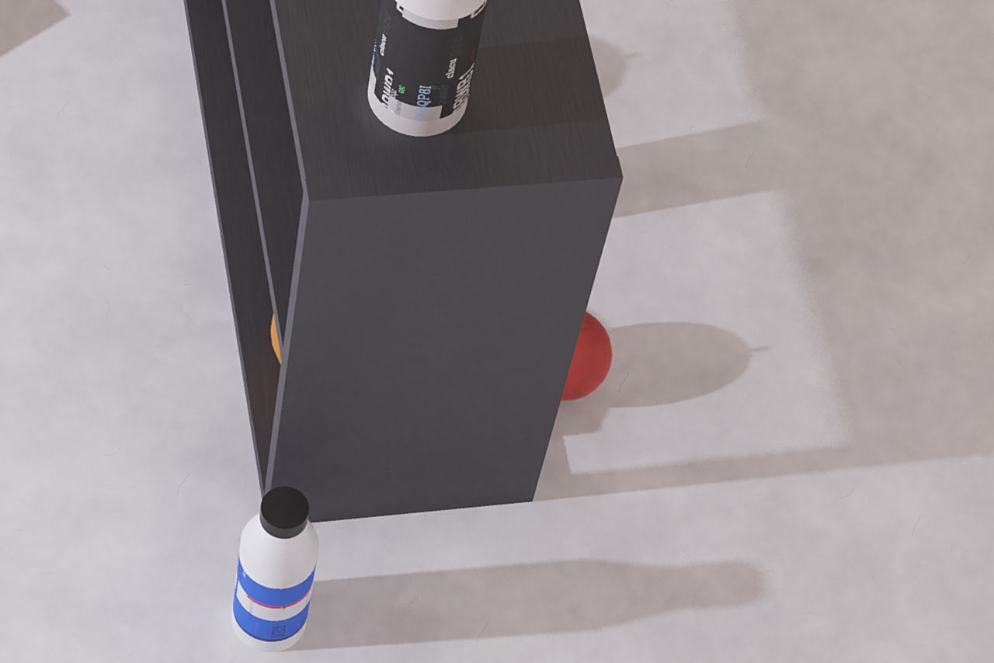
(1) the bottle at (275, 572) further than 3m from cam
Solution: no
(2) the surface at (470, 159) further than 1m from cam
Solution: yes
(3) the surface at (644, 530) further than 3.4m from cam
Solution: no
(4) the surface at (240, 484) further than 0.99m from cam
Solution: yes
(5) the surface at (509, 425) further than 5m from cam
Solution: no
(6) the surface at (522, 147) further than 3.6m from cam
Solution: no
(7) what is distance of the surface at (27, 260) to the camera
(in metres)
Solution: approx. 2.15m
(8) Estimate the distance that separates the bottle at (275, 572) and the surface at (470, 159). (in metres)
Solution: approx. 0.32m
